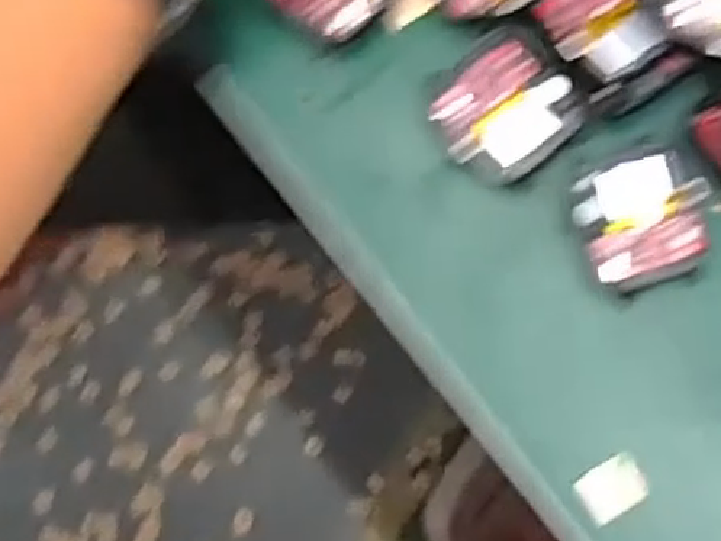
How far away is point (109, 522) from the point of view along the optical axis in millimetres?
1060

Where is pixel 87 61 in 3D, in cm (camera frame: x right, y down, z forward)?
(-7.6, -5.9, 31.3)

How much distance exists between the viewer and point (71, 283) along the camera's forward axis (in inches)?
43.14

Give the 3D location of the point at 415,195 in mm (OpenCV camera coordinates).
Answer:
(18, -24, 342)

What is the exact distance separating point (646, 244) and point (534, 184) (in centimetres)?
4.0

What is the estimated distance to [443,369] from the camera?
0.337m

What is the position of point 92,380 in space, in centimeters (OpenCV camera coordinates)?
(-26.0, 10.8, 109.1)

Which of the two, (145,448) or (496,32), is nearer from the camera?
(496,32)

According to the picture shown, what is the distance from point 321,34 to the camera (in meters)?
0.351

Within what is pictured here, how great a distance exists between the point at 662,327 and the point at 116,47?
7.21 inches

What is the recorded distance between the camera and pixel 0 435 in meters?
1.068

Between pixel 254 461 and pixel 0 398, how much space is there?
0.814 ft

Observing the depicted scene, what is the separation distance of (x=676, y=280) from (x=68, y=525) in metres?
0.853

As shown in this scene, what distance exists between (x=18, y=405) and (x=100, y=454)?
0.091 metres

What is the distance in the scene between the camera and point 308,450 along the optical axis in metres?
1.042

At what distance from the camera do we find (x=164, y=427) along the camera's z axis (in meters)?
1.081

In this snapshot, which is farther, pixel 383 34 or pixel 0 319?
pixel 0 319

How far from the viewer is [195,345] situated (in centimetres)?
109.4

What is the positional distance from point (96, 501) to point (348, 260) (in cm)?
78.8

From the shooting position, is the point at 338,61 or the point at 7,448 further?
the point at 7,448

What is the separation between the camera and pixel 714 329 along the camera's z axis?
0.329 m
